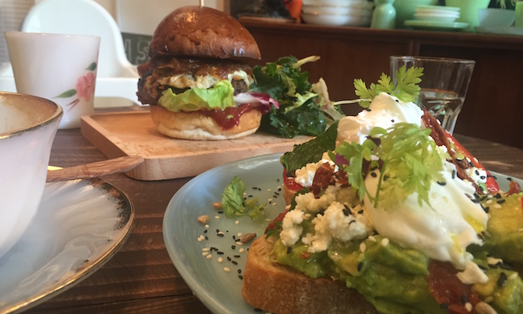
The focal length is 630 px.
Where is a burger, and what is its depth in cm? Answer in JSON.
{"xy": [202, 76], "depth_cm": 64.2}
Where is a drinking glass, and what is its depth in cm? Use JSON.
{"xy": [439, 84], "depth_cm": 64.1}
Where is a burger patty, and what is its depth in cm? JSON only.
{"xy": [184, 68], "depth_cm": 64.5}
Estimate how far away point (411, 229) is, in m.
0.385
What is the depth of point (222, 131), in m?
0.645
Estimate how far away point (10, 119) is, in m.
0.410
